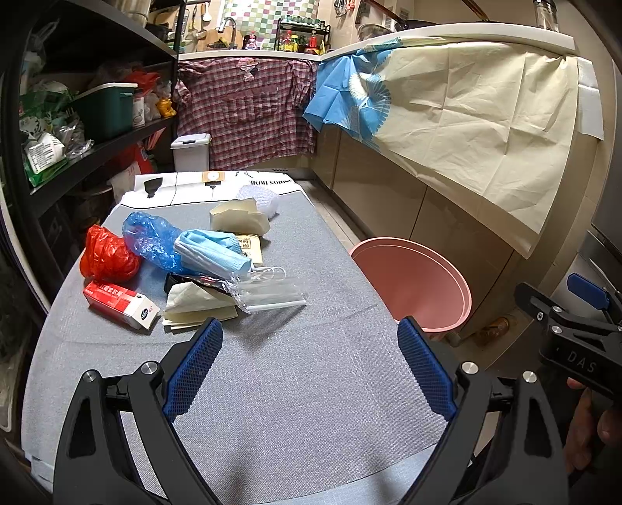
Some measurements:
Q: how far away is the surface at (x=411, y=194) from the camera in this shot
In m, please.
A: 0.64 m
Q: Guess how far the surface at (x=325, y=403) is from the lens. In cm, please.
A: 18 cm
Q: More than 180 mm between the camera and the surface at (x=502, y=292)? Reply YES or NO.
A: YES
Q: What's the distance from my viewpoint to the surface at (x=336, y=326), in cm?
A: 26 cm
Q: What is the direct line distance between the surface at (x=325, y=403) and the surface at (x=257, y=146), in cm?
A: 136 cm
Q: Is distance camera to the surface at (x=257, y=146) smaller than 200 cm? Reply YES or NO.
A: YES
